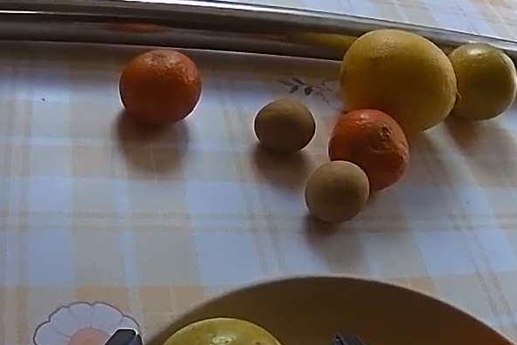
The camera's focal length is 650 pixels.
(1) Tell me how wide the small tan round fruit at (339, 186) is. [centimeters] No need to be exact. Answer in JSON.
Solution: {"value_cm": 3}
(2) What's the distance from my viewpoint to the small tan round fruit at (339, 186)? [centimeters] No need to be exact. Answer in JSON.
Solution: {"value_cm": 28}
